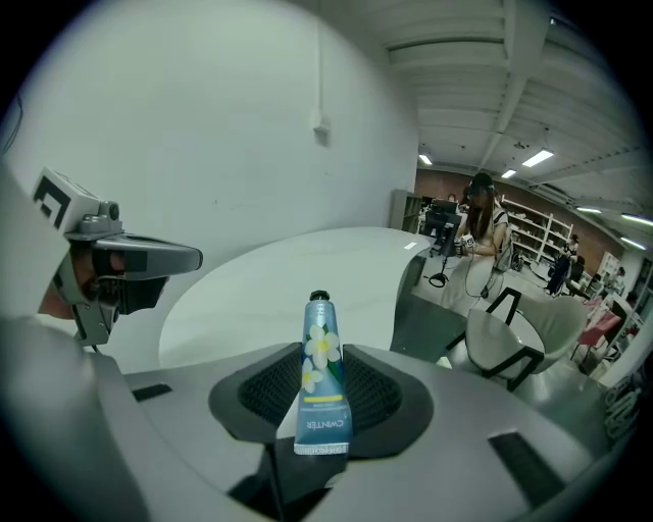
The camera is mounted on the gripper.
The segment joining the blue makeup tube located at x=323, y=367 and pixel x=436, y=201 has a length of 423.0 centimeters.
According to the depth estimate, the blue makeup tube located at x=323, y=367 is 9.9 centimeters from the camera.
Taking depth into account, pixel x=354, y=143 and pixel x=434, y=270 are 264.8 centimeters apart.
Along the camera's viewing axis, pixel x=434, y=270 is 251.5 centimeters out.
